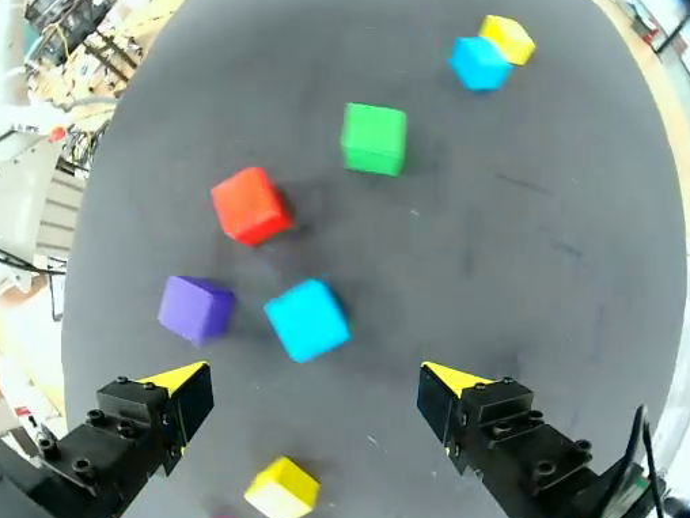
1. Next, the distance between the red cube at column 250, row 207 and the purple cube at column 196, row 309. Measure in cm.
6.1 centimeters
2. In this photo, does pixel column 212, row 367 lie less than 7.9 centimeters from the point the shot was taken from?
No
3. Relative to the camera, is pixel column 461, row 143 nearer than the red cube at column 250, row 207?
No
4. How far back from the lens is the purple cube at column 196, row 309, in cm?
13.6 centimeters
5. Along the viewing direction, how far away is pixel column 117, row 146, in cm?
18.9 centimeters
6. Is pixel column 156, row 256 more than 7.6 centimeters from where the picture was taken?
Yes
